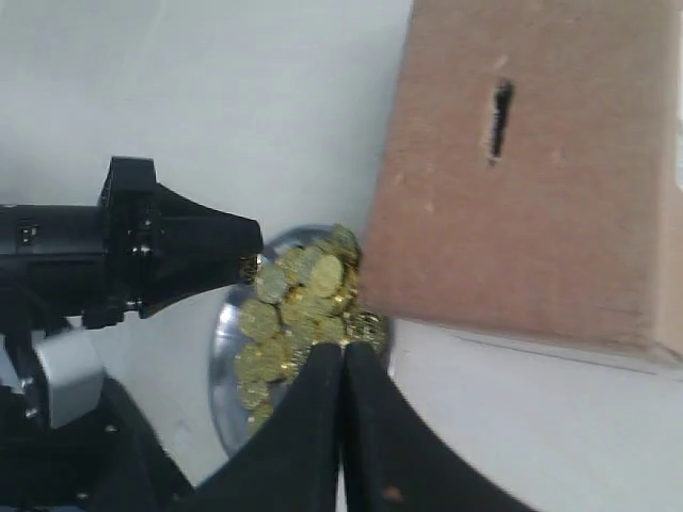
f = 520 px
How far apart, point to point, are the box seen at [533, 191] and the plate seen at [224, 342] in millimetres?
Roughly 332 mm.

Is the plate seen at [224, 342] out past 190 mm from the camera? True or false?
True

Report the point-to-point distance between the point at [616, 323] and the point at [645, 347]. In millimetres, please.
It's about 12 mm.

How far are the point at [679, 390] and the point at [542, 259] from each other in millimetres?
roughly 116 mm

